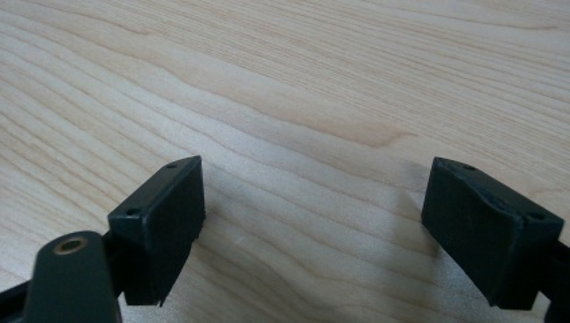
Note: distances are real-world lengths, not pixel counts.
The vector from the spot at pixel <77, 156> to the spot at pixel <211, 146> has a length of 0.05 meters.
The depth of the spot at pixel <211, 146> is 0.12 meters.
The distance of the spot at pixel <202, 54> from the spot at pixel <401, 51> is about 0.10 meters.
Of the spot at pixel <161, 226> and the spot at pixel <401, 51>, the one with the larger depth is the spot at pixel <401, 51>.
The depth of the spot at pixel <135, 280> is 0.07 meters.
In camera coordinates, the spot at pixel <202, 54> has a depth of 0.14 meters.
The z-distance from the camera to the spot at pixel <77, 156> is 0.12 meters.
